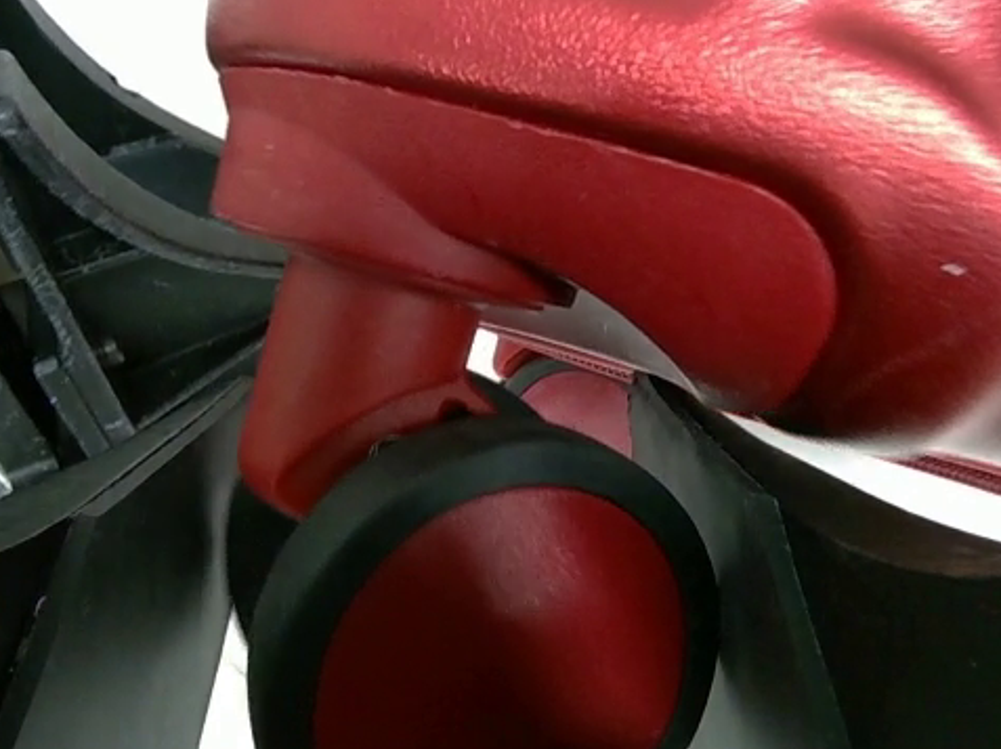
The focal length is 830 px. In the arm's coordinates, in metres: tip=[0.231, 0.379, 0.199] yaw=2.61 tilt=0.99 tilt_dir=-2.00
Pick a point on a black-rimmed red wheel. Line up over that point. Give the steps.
Black-rimmed red wheel: pixel (494, 607)
Spot straight below the gripper: (447, 390)
Error right in the image ≈ 0.017 m
Error up in the image ≈ -0.023 m
Image right, in the arm's axes = (cos(yaw), sin(yaw)) = (cos(2.61), sin(2.61)) = (-0.862, 0.507)
Image up, in the arm's axes = (-sin(yaw), cos(yaw)) = (-0.507, -0.862)
Move = error right · image right + error up · image up = 0.017 · (-0.862, 0.507) + (-0.023) · (-0.507, -0.862) = (-0.003, 0.028) m
Goal = tip + move = (0.231, 0.379) + (-0.003, 0.028) = (0.228, 0.407) m
Length of the move = √((-0.003)² + 0.028²) = 0.028 m
Lined up before moving (within 0.02 m)? 0.028 ≥ 0.02, so no
